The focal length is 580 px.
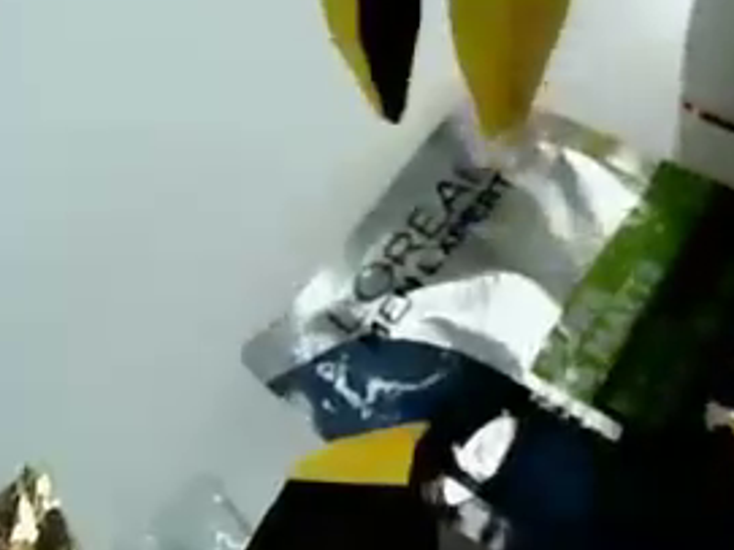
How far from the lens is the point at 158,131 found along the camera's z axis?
226mm

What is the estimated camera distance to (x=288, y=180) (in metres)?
0.190

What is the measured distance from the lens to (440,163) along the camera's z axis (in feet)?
0.570

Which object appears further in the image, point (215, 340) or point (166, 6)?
point (166, 6)

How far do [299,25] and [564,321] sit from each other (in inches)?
6.96

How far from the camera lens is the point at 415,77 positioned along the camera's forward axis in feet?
0.652

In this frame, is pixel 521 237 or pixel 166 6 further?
pixel 166 6

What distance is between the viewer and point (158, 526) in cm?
14.4

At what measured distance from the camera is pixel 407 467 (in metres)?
0.100

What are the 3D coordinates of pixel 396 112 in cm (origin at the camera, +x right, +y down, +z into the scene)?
(0.8, -4.5, 15.8)

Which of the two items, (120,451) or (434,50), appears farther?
(434,50)

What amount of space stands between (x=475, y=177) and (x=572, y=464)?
88 millimetres

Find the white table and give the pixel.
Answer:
(41, 250)

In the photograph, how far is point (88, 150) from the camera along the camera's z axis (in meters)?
0.236

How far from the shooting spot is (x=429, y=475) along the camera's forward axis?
0.350ft

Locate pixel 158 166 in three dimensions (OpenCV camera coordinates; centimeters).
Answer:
(-8.5, -3.8, 21.5)

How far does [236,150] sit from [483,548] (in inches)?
6.05

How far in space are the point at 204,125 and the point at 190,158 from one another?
0.053 ft
